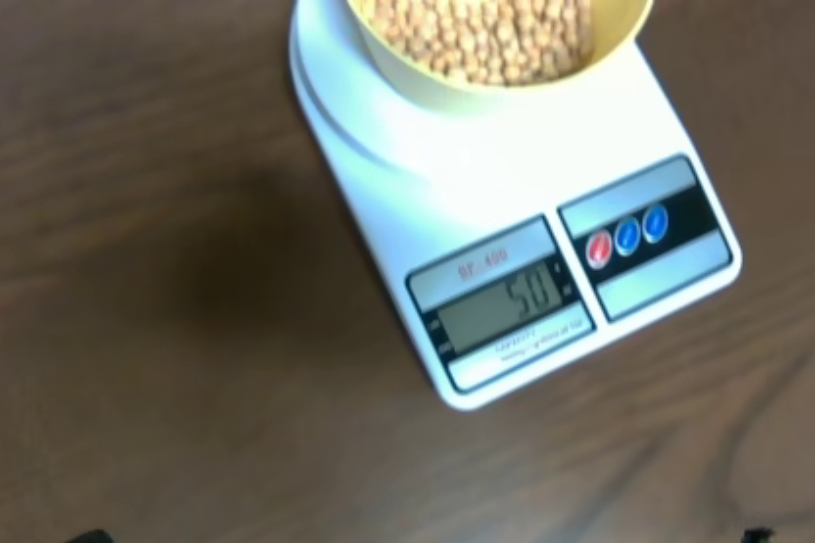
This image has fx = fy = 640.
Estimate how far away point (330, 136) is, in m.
0.27
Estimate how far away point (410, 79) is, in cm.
22.5
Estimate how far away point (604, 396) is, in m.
0.28
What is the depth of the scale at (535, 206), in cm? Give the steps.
Actual size ≈ 15.2 cm
Opposite edges: (356, 219), (656, 77)
Apparent size = √((656 − 356)² + (219 − 77)²) = 332 px
Depth = focal length × actual size / apparent size = 640 × 15.2 / 332 = 29.3 cm
